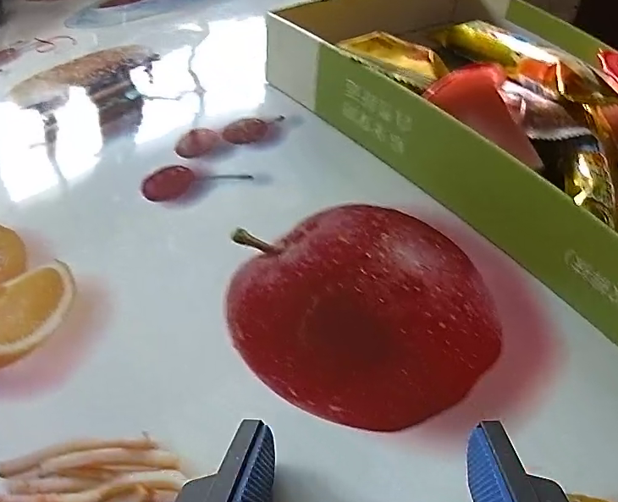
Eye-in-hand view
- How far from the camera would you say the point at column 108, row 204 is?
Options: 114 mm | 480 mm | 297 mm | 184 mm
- 184 mm
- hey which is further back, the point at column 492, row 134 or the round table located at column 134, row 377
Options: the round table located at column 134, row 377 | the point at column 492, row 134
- the point at column 492, row 134
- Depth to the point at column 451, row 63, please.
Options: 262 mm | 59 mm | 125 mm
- 262 mm
